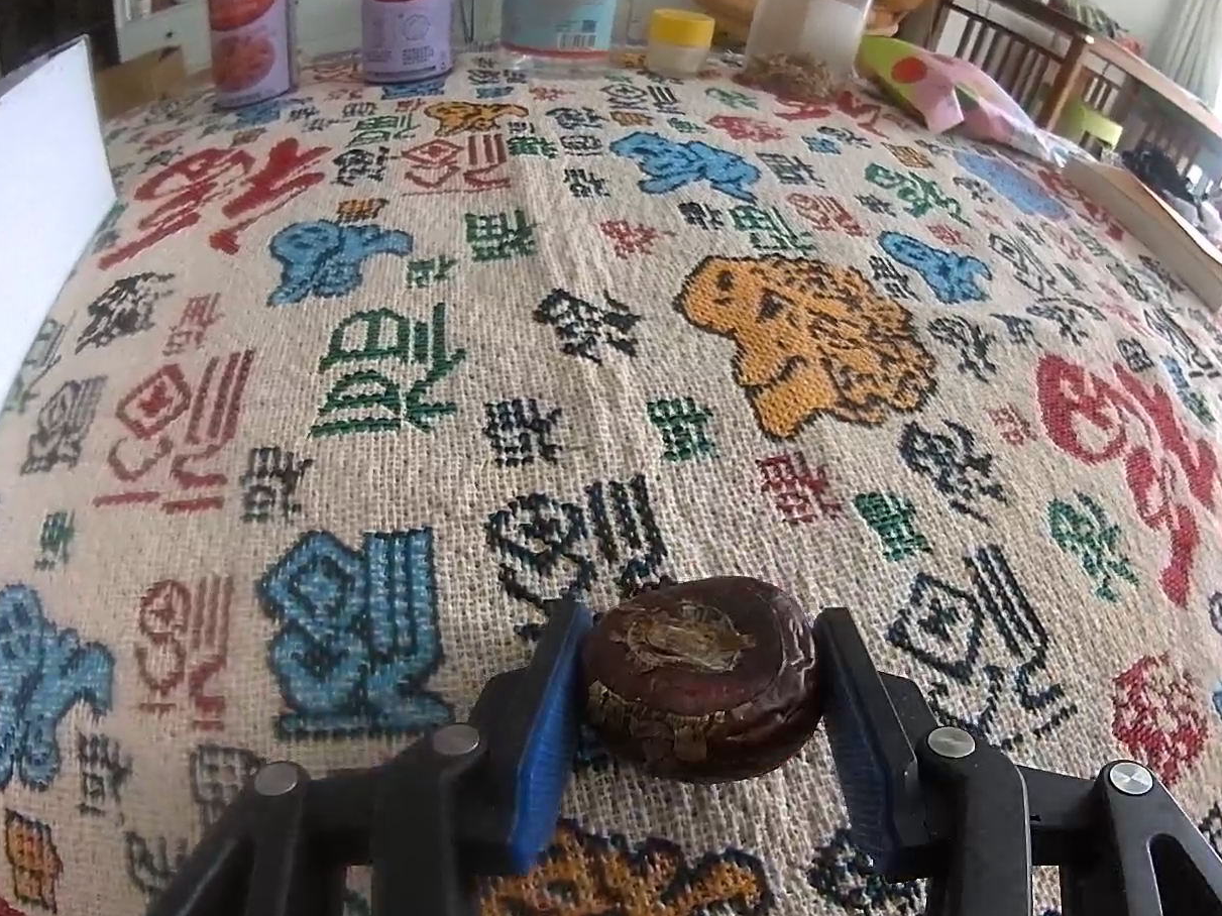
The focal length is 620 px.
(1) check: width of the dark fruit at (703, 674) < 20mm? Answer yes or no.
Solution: no
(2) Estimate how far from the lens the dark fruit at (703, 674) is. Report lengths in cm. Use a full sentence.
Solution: The estimated depth of the dark fruit at (703, 674) from the camera is 9.7cm.
